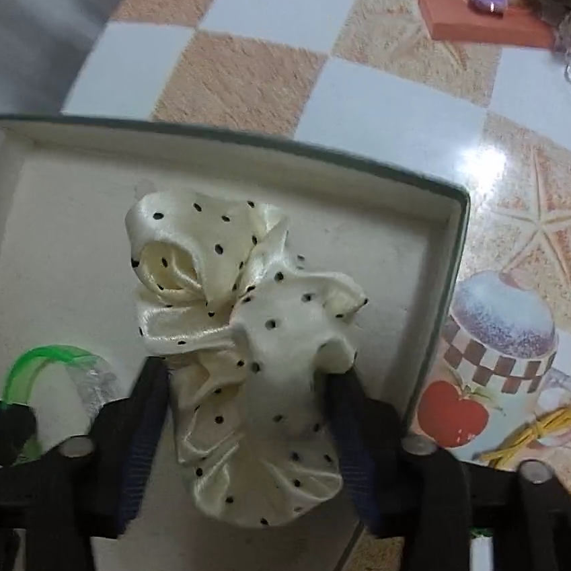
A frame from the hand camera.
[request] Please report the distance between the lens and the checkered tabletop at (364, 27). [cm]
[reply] Around 14.7 cm.
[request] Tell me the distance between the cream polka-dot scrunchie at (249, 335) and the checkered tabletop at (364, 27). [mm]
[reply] Around 135 mm.
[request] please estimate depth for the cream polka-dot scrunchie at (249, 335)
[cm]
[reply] Around 10.2 cm.
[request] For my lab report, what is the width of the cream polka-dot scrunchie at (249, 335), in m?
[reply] Around 0.051 m.
